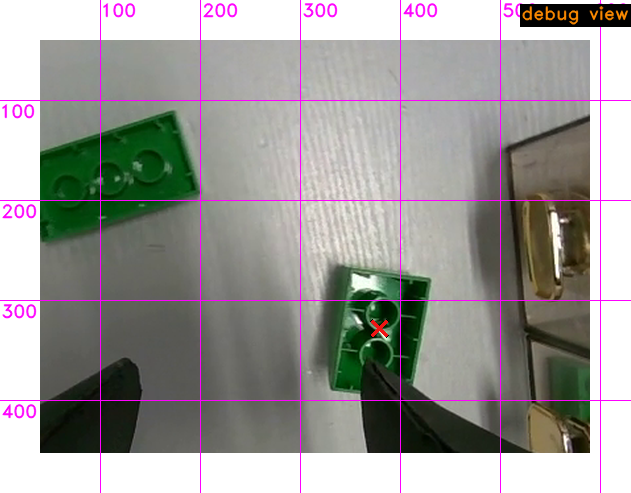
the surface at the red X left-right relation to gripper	Right
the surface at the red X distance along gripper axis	4 cm
